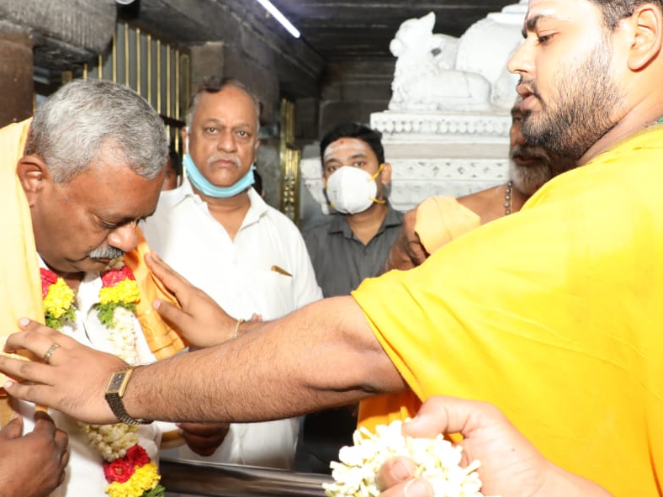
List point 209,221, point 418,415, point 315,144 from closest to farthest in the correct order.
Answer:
1. point 418,415
2. point 209,221
3. point 315,144

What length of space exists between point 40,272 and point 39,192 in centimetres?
22

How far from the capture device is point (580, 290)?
1.05m

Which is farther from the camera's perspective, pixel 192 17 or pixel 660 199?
pixel 192 17

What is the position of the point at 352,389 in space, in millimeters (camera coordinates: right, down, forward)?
(36, 247, 1171)

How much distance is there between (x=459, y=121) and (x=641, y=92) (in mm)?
2506

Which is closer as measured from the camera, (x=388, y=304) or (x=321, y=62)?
(x=388, y=304)

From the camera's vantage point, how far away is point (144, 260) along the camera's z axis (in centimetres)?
209

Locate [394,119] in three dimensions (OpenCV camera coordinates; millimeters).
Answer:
(368, -752, 3963)

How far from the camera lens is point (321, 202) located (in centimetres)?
533

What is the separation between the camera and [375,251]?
162 inches

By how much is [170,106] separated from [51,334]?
6.18 m

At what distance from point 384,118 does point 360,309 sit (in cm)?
300

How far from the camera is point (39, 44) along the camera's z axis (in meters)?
4.62

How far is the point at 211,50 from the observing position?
7.62 m

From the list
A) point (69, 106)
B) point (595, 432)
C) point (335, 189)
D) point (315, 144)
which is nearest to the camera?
point (595, 432)

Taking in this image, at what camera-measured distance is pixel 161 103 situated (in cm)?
711

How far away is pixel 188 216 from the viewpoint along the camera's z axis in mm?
3270

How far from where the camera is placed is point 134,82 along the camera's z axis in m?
6.56

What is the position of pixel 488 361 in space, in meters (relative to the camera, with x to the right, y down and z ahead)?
(0.25, 0.18, 1.06)

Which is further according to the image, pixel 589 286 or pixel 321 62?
pixel 321 62

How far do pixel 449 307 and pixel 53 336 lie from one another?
0.92 metres
